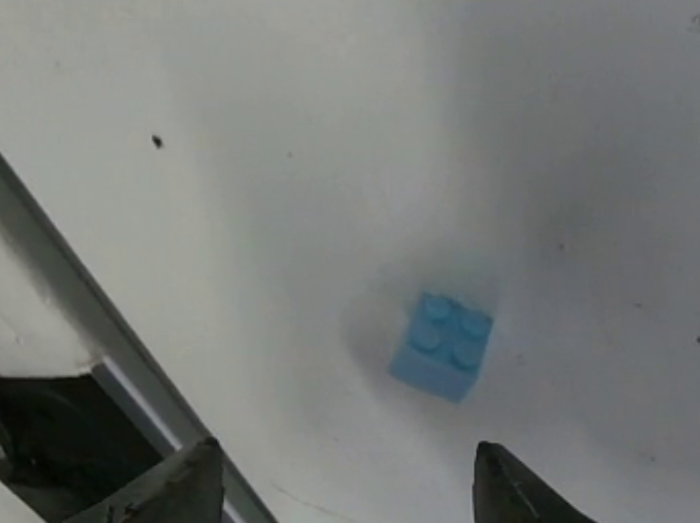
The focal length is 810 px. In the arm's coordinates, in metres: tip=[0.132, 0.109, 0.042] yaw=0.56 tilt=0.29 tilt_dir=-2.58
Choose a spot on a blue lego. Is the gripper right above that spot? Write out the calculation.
Blue lego: at (436, 361)
Going straight down, the gripper lands at: (398, 322)
Offset right in the picture ≈ 0.012 m
Offset up in the picture ≈ 0.008 m (measured in the arm's xy plane; from this camera angle, the point appears below the landing spot)
Picture right, in the arm's axes = (cos(yaw), sin(yaw)) = (cos(0.56), sin(0.56)) = (0.847, 0.531)
Picture up, in the arm's axes = (-sin(yaw), cos(yaw)) = (-0.531, 0.847)
Move = offset right × picture right + offset up × picture up = 0.012 × (0.847, 0.531) + 0.008 × (-0.531, 0.847) = (0.006, 0.013) m
New position = tip + move = (0.132, 0.109) + (0.006, 0.013) = (0.138, 0.122) m
Length of the move = √(0.006² + 0.013²) = 0.014 m
Lined up (within 0.02 m)? 0.014 < 0.02, so yes
